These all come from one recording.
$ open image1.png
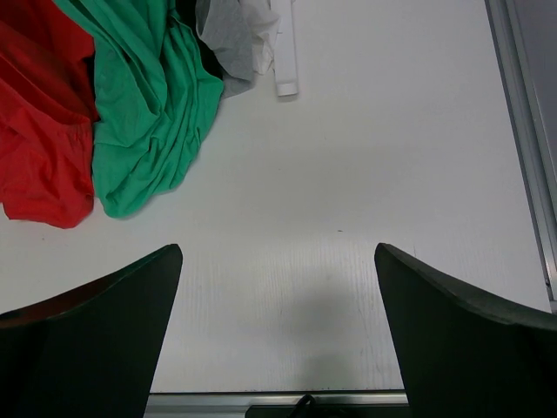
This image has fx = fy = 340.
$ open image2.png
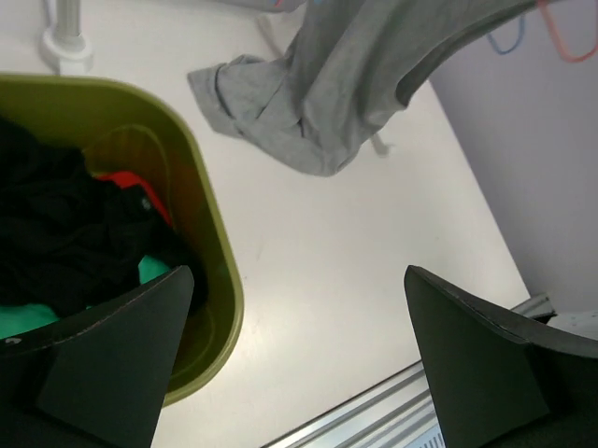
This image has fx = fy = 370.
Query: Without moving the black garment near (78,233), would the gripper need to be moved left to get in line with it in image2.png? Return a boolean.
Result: true
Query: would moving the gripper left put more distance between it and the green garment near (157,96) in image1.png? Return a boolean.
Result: false
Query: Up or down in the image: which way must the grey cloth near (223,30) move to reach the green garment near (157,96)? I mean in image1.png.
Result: down
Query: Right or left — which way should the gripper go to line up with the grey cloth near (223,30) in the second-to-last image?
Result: left
